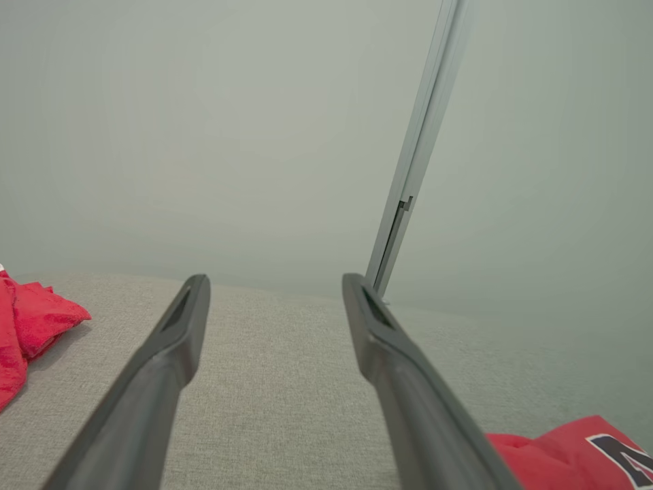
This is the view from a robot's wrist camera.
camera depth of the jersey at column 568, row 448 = 25.3 centimetres
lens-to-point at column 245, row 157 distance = 67.4 centimetres
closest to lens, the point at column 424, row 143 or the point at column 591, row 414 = the point at column 591, row 414
